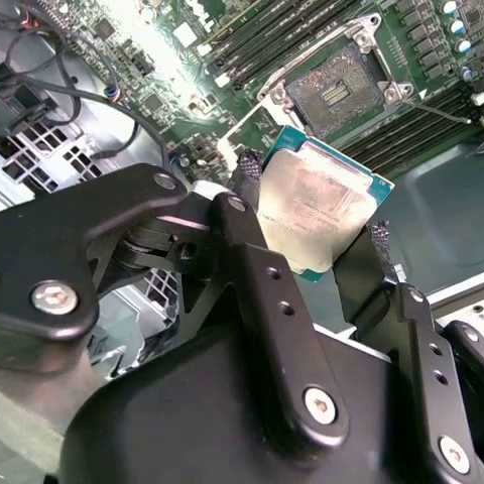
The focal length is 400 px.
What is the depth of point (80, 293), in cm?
6.4
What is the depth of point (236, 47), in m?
0.283
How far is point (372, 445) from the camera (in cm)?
6.8
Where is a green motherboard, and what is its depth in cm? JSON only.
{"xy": [157, 76], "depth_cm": 30.1}
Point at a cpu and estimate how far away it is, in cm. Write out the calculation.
Location: (328, 216)
Edges: (259, 177), (357, 235)
Apparent size = sqrt((357 - 259)**2 + (235 - 177)**2) = 114 px
Actual size ~ 4.3 cm
Distance = focal length * actual size / apparent size = 400 * 4.3 / 114 = 15.1 cm
